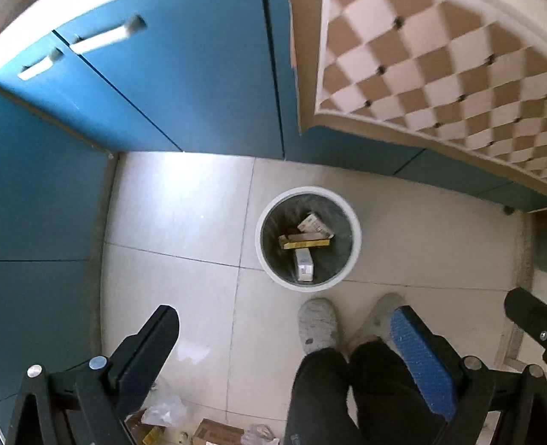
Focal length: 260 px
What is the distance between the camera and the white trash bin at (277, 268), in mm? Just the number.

630

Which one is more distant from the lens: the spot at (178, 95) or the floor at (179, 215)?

floor at (179, 215)

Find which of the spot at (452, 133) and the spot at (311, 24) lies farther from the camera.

spot at (452, 133)

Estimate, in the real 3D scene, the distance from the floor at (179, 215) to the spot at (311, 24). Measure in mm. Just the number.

810

